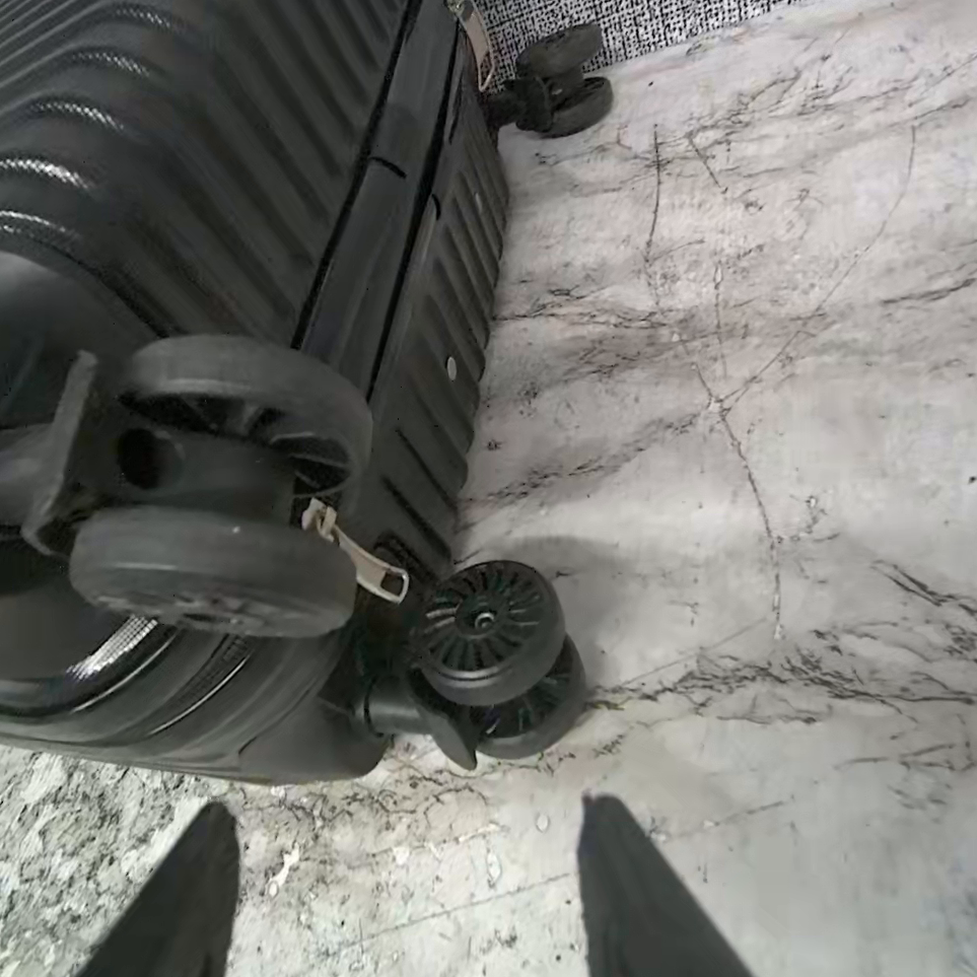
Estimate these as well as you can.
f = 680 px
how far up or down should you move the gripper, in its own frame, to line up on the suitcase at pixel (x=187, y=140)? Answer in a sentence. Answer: The up/down move of the end effector in its own frame that lines it up with the suitcase at pixel (x=187, y=140) is 7.7 cm up.
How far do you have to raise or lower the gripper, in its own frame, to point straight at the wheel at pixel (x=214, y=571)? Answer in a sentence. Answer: The up/down offset of the wheel at pixel (x=214, y=571) from the tool axis, in the tool frame, is 2.5 cm up.
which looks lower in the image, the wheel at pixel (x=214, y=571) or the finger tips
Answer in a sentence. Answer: The finger tips are lower in the image.
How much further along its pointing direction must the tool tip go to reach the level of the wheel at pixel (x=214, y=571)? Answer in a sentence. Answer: For the fingertips to be even with the wheel at pixel (x=214, y=571), the arm must advance 2.5 cm.
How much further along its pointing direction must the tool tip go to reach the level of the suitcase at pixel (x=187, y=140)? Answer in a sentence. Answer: For the fingertips to be even with the suitcase at pixel (x=187, y=140), the arm must advance 12.6 cm.
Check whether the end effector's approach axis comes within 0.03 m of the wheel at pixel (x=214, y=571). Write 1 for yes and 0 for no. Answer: 0
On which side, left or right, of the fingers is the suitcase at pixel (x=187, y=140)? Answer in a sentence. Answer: With respect to the fingers, the suitcase at pixel (x=187, y=140) is located on the left.
